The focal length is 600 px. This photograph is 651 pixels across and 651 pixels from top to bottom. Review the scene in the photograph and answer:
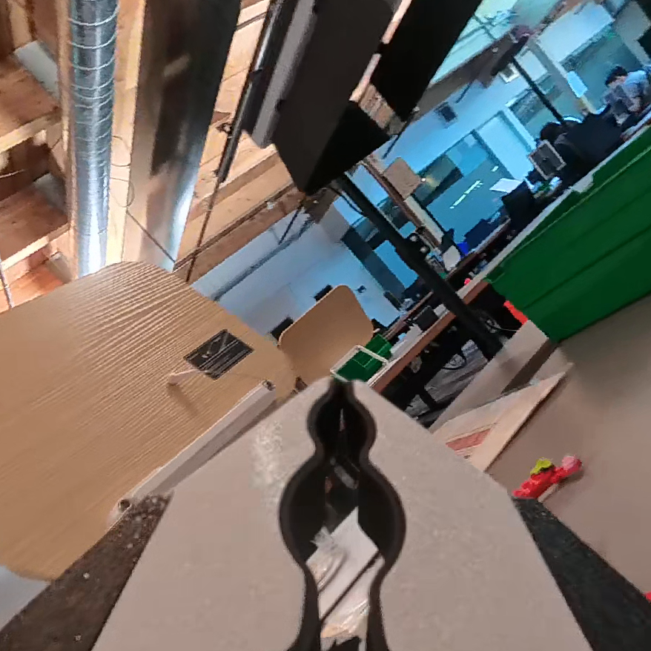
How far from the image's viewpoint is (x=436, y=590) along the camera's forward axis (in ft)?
0.240

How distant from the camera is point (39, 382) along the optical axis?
1.677 ft

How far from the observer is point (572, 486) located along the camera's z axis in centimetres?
32.4

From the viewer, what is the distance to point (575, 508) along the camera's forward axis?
0.299 m

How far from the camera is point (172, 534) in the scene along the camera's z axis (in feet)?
0.275

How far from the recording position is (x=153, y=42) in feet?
11.685

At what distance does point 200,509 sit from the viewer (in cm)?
8.9

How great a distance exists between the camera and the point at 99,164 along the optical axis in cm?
373.5
